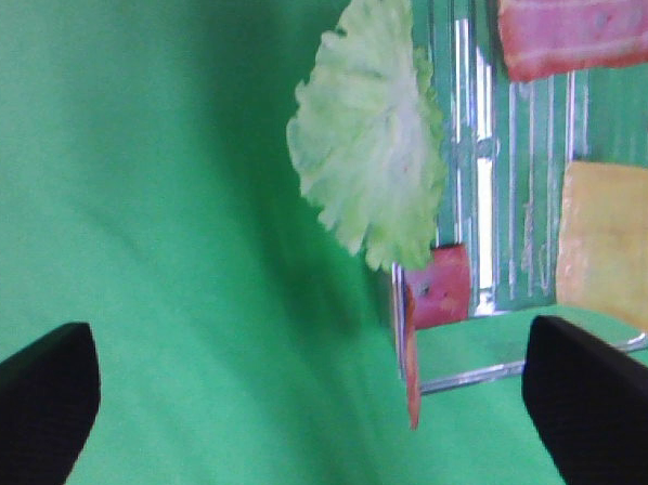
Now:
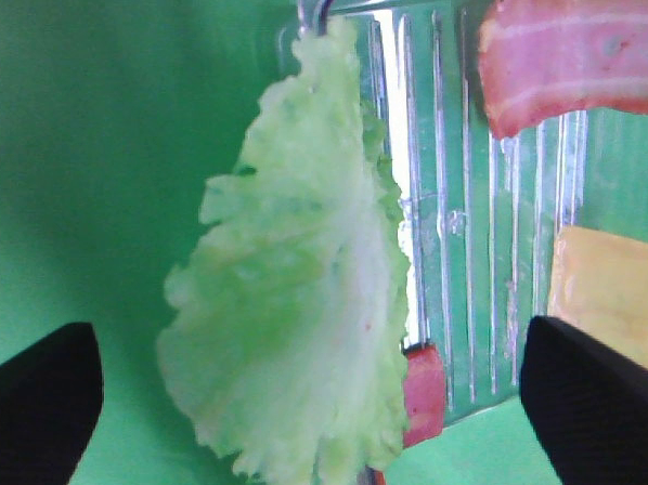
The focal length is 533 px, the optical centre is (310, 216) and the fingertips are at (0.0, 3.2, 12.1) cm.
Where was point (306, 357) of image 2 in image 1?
[365, 168]
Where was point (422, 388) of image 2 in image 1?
[451, 276]
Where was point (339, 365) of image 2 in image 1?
[385, 183]
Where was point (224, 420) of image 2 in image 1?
[316, 186]
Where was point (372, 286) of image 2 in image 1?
[411, 145]
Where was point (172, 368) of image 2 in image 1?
[293, 143]
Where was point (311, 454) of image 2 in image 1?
[363, 226]
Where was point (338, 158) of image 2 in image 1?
[393, 53]
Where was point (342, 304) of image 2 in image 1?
[390, 145]
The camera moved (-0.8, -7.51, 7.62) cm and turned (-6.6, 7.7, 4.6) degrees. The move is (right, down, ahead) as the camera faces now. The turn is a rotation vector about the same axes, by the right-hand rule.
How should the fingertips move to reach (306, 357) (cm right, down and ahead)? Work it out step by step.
In image 1: (365, 168)
Lens distortion: small
Without the rotation = (365, 168) rotated by (6.6, -7.7, -4.6) degrees = (287, 104)
Parallax in y = 104 - 357 = -253 px
Pixels from centre = 104 - 216 = -112 px
Depth = (focal length × move down - pixels from centre × move ahead) / parallax = (533 × (-7.51) - (-112) × 7.62) / (-253) = (-4002.83 - (-853.44)) / (-253) = -3149.39 / (-253) = 12.4 cm
Right of the camera = (x - centre x) × depth / focal length = (306 - 310) × 12.4 / 533 = -0.1 cm
Down from the camera = (y - centre y) × depth / focal length = (357 - 216) × 12.4 / 533 = 3.3 cm
Offset = (right, down, depth) - fingertips = (-0.1, 3.3, 12.4) - (0.0, 3.2, 12.1) = (-0.1, 0.1, 0.3) cm
Is that point where the fingertips would close? yes
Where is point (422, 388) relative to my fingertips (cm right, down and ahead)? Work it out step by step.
In image 1: (451, 276)
Lens distortion: small
Without the rotation = (451, 276) rotated by (6.6, -7.7, -4.6) degrees = (378, 205)
Parallax in y = 205 - 388 = -183 px
Pixels from centre = 205 - 216 = -11 px
Depth = (focal length × move down - pixels from centre × move ahead) / parallax = (533 × (-7.51) - (-11) × 7.62) / (-183) = (-4002.83 - (-83.82)) / (-183) = -3919.01 / (-183) = 21.4 cm
Right of the camera = (x - centre x) × depth / focal length = (422 - 310) × 21.4 / 533 = 4.5 cm
Down from the camera = (y - centre y) × depth / focal length = (388 - 216) × 21.4 / 533 = 6.9 cm
Offset = (right, down, depth) - fingertips = (4.5, 6.9, 21.4) - (0.0, 3.2, 12.1) = (4.5, 3.7, 9.3) cm
Is that point where the fingertips would close? no
